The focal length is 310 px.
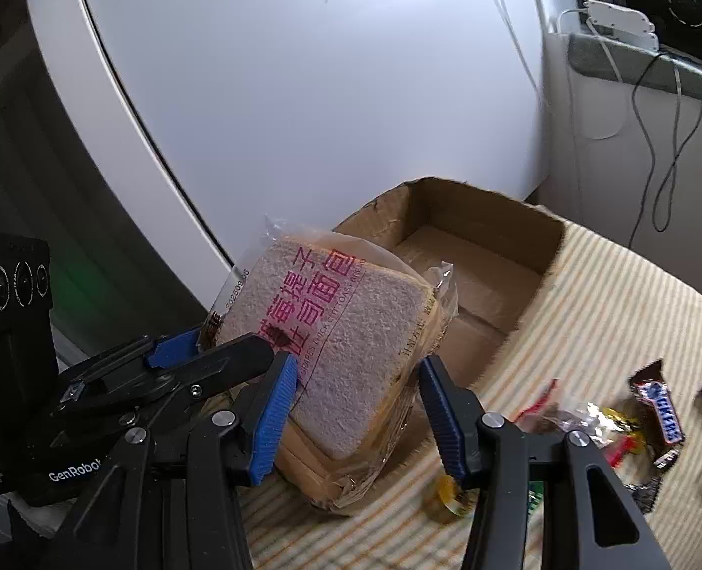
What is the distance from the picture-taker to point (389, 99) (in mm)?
251

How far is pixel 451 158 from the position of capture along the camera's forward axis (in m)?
0.336

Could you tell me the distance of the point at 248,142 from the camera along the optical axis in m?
0.199

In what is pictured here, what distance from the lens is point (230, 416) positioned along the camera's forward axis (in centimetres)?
7.6

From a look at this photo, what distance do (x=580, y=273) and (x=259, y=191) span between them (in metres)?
0.289

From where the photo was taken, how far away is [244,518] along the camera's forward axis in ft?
0.552

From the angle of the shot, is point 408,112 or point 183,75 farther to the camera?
point 408,112

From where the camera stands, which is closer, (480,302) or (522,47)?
(480,302)

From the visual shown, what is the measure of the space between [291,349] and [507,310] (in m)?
0.180

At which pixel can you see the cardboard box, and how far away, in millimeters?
(497, 247), 264 millimeters

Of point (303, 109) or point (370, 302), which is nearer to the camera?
point (370, 302)

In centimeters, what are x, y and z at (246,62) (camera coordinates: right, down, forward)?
(-7.5, -15.8, 16.6)

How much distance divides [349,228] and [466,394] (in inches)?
8.19

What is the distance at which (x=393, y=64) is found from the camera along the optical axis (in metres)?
0.233

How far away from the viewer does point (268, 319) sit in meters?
0.137

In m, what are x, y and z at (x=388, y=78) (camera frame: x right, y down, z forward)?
(0.035, -0.193, 0.238)

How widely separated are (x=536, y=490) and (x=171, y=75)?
34.6 cm

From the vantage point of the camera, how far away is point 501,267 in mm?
255
